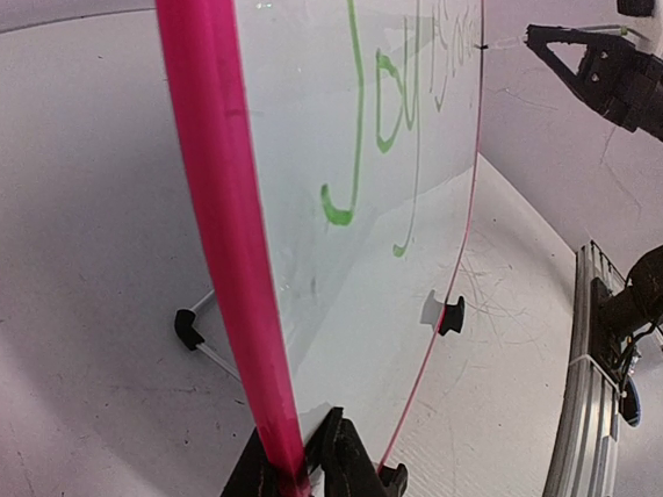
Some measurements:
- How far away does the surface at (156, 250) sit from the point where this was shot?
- Around 24.7 cm.
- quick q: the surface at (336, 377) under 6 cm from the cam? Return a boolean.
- false
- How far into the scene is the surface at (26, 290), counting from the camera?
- I'd say 18.4 cm.
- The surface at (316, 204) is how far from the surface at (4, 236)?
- 23.9 cm or so.
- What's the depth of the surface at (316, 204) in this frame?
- Approximately 6.9 cm.
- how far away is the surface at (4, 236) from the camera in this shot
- 19.1 cm, roughly.
